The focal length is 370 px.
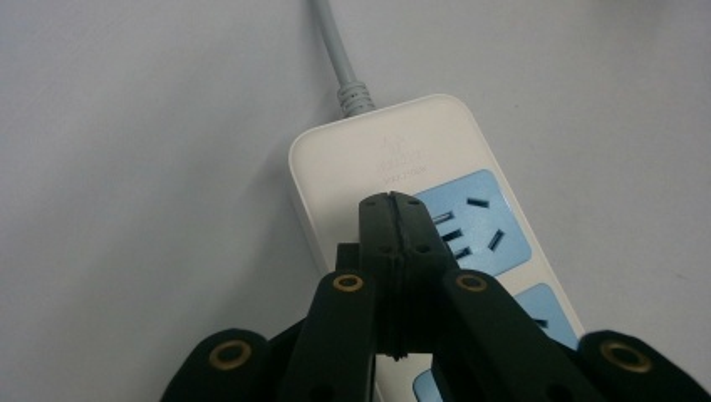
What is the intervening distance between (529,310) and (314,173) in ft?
0.268

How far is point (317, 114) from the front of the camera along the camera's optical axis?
0.510 ft

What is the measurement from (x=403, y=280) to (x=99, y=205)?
0.382 ft

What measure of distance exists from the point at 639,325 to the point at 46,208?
23.7 centimetres

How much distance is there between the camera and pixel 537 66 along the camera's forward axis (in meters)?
0.186

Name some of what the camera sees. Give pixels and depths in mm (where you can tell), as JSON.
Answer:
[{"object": "cable", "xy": [336, 51]}, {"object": "strip", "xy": [394, 143], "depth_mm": 126}]

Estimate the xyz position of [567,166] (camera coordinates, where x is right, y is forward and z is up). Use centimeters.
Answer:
(10.1, 17.2, 1.6)

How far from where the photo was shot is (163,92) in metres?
0.147

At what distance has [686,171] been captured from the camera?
0.605 ft

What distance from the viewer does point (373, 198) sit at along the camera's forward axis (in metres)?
0.116

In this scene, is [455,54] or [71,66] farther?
[455,54]

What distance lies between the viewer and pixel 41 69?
0.462ft

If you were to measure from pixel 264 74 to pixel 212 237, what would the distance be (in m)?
0.073

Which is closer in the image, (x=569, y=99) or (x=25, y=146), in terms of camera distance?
(x=25, y=146)

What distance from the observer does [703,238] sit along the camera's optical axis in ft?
0.572

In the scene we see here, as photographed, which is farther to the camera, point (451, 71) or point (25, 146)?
point (451, 71)

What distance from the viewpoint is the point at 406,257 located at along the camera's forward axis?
76 mm

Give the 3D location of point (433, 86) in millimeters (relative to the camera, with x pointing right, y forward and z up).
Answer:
(37, 171, 54)
